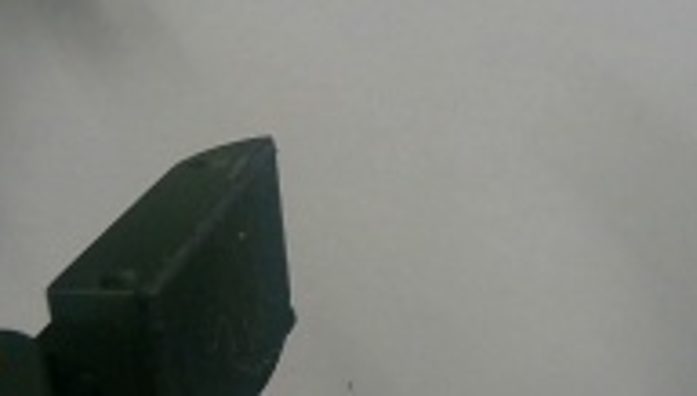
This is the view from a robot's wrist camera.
Is it the point at (107,92) or the point at (415,9) that's closer to the camera? Answer: The point at (415,9)
Check the photo: how much farther is the point at (157,5) than the point at (684,30)? Roughly is fine. Answer: 102mm
More than 400mm between the camera and the point at (495,230)? Return a boolean. Answer: False
Tell me how much more distant the point at (589,248) is than the point at (259,165). Roughly is fine. Answer: 74mm
Can you estimate how far the point at (107,92) is from the point at (259,165)? Roughly is fine. Answer: 194mm
